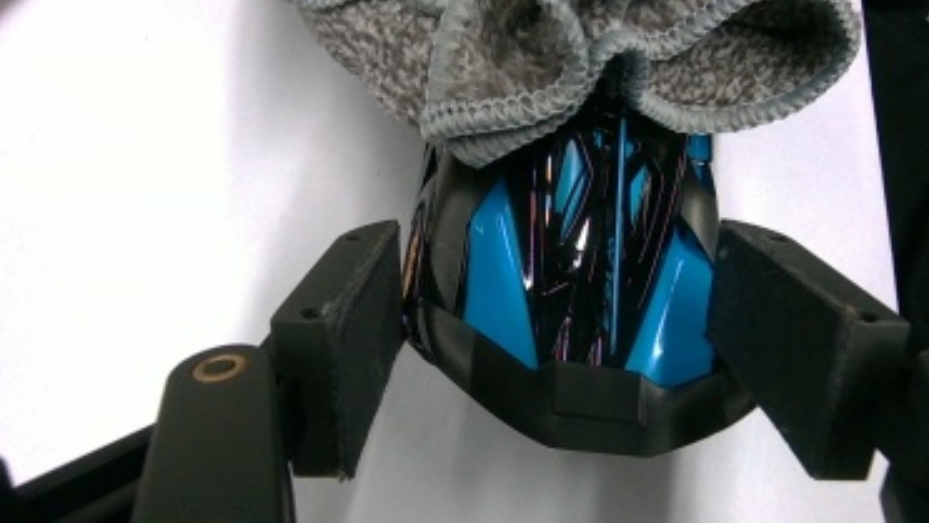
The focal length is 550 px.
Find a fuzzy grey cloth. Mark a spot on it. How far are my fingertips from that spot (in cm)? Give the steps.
Where the fingertips would meet: pixel (557, 258), depth ≈ 11.4 cm
Fuzzy grey cloth: pixel (479, 16), depth ≈ 9.2 cm
Ahead = object depth - fingertip depth = 9.2 - 11.4 = -2.2 cm
Right of the fingertips ≈ -1.5 cm
Down from the fingertips ≈ -4.2 cm
Distance = √(ahead² + right² + down²) = √((-2.2)² + (-1.5)² + (-4.2)²) = 5.0 cm
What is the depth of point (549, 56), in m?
0.091
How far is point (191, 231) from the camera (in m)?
0.146
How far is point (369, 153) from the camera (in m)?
0.153
